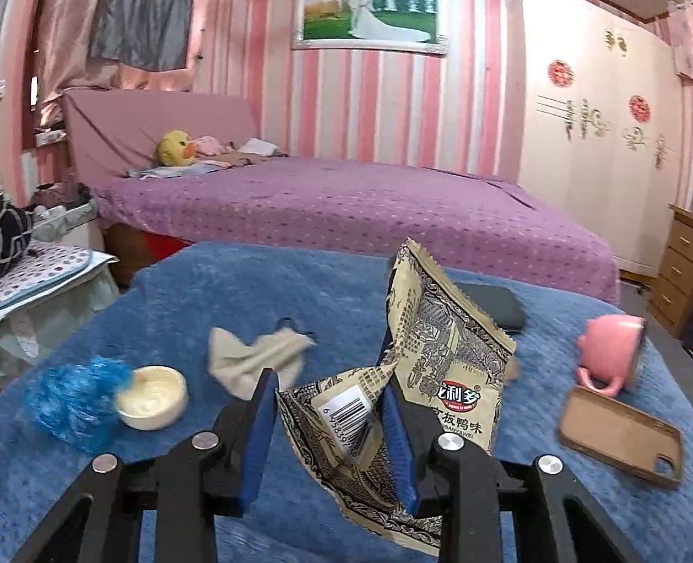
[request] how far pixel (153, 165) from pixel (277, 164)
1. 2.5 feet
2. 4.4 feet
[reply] 1. 2.5 feet
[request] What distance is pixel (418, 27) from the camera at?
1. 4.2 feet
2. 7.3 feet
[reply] 2. 7.3 feet
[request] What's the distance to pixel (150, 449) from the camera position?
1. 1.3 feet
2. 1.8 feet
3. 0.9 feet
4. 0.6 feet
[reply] 4. 0.6 feet
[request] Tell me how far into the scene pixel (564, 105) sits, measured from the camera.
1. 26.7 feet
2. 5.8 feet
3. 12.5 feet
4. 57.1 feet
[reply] 2. 5.8 feet
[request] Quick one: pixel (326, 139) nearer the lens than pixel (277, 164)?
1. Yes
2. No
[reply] 2. No
